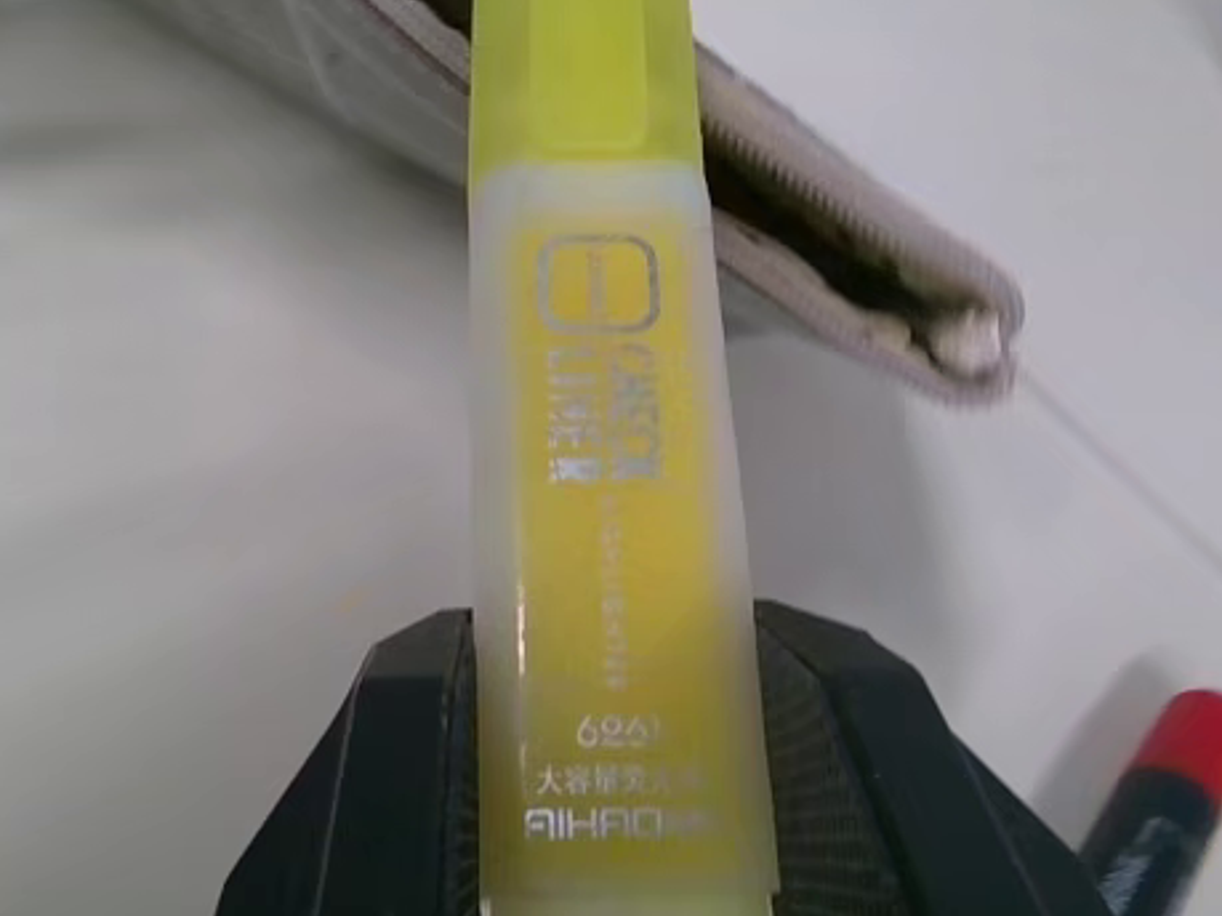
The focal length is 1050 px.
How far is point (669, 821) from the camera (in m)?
0.082
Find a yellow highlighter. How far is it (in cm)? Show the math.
Location: (605, 432)
Edges: (479, 451), (734, 445)
Span in the image = √((734 − 479)² + (451 − 445)²) = 255 px
Actual span ≈ 2.3 cm
Distance = focal length × actual span / span in the image = 1050 × 2.3 / 255 = 9.5 cm
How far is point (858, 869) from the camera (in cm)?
6.6
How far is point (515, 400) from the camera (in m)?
0.096
